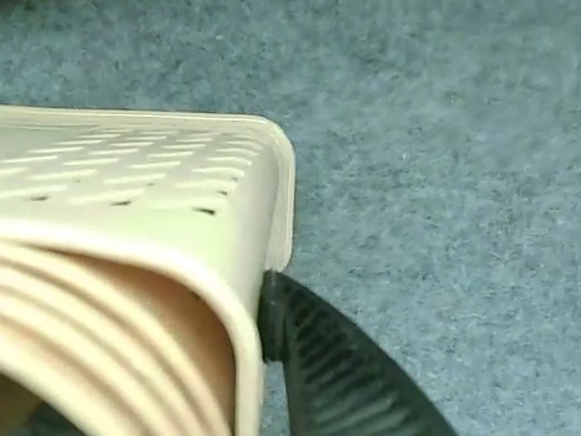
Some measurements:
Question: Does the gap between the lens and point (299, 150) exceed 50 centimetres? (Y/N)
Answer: N

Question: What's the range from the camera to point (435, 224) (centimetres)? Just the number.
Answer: 26.7

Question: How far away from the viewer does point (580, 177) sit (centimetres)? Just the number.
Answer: 26.8

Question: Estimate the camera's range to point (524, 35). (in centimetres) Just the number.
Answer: 26.0

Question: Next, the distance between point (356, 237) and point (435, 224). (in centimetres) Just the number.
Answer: 3.8

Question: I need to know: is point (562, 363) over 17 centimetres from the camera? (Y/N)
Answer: Y

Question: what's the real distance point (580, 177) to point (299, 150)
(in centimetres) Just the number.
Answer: 13.4

